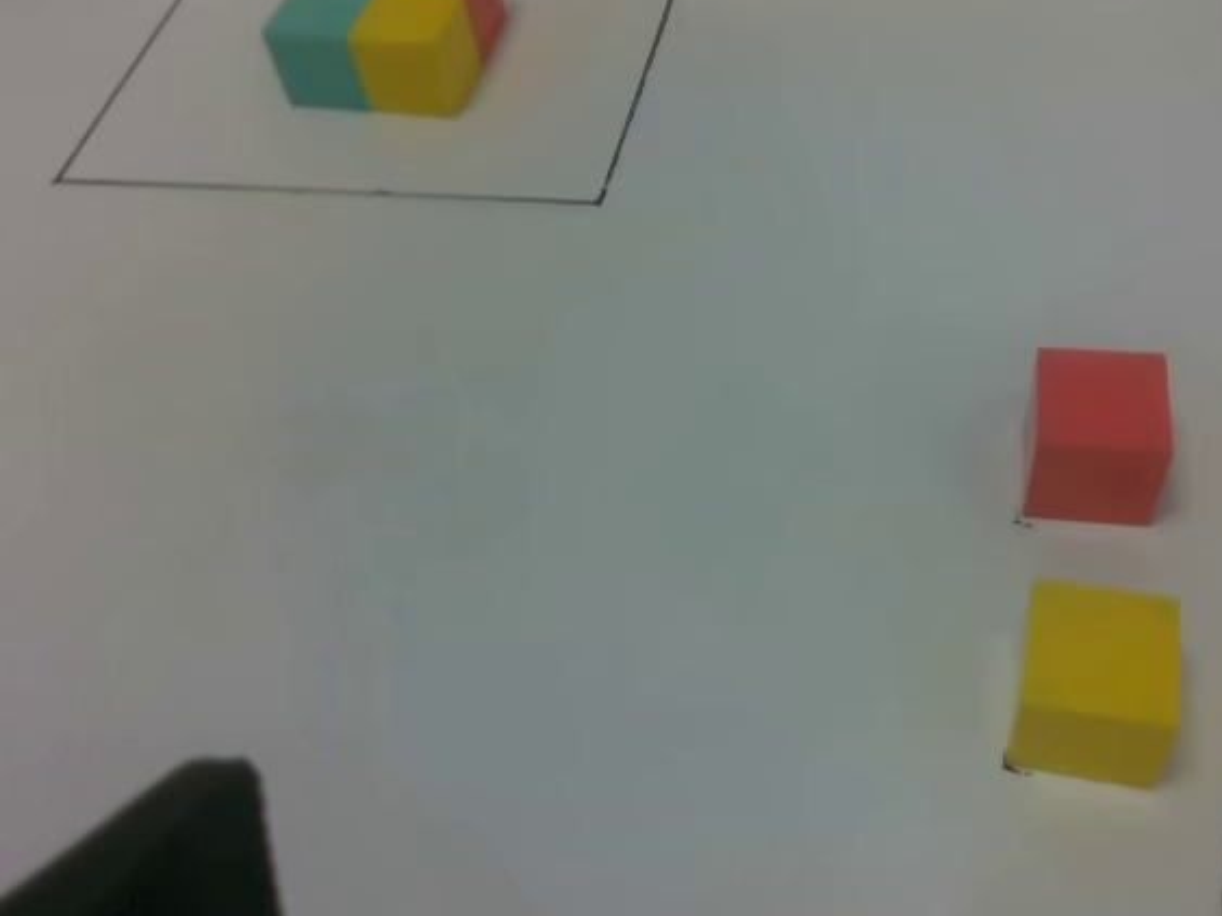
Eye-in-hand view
In the photo, the template appears, relative to the red cube at (1099, 435), more to the left.
The way the yellow cube at (1099, 682) must go, vertically in the frame, to land at the template is up.
For the template to get to the yellow cube at (1099, 682), it must be dragged across the image to the right.
toward the yellow cube at (1099, 682), the camera-relative depth direction for the template: closer
